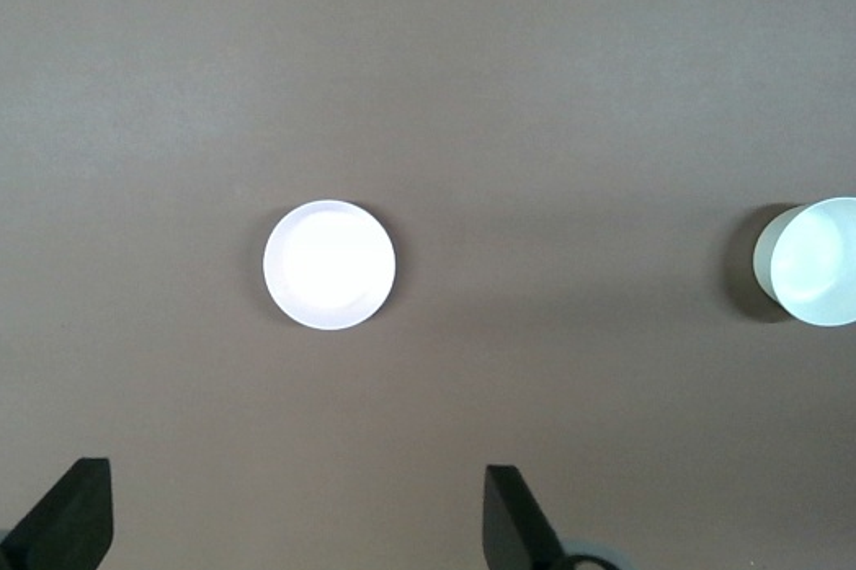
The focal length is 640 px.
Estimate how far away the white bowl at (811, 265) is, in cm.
59.6
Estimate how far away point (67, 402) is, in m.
0.643
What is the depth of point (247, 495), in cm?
65.7
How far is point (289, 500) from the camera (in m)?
0.657
